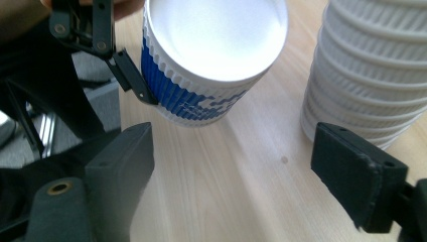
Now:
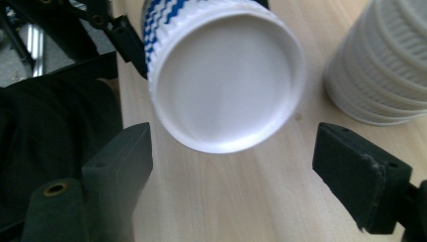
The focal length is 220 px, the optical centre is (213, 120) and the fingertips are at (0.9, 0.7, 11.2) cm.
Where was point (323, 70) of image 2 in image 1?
[299, 116]
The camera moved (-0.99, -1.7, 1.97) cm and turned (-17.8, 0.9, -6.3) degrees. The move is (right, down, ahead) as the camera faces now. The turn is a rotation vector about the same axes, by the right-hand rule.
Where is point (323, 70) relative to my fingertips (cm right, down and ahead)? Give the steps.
Match in image 1: (299, 116)
Lens distortion: small
Corrected for the turn = (299, 116) rotated by (17.8, -0.9, 6.3) degrees = (303, 55)
Disparity in x = 303 − 323 = -20 px
Pixels from centre = 303 − 213 = 90 px
Depth = (focal length × move right − pixels from centre × move ahead) / disparity = (220 × (-0.99) − 90 × 1.97) / (-20) = (-217.8 − 177.3) / (-20) = -395.1 / (-20) = 19.8 cm
Right of the camera ≈ 10.1 cm
Down from the camera ≈ -4.6 cm
Offset = (right, down, depth) − fingertips = (10.1, -4.6, 19.8) − (0.9, 0.7, 11.2) = (9.2, -5.3, 8.6) cm
Between the fingers? no
